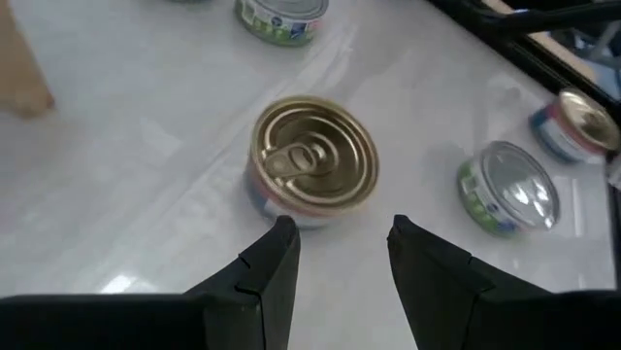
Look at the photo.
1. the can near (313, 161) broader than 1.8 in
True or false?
true
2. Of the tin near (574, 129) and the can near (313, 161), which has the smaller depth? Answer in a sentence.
From the camera's viewpoint, the closer of the tin near (574, 129) and the can near (313, 161) is the can.
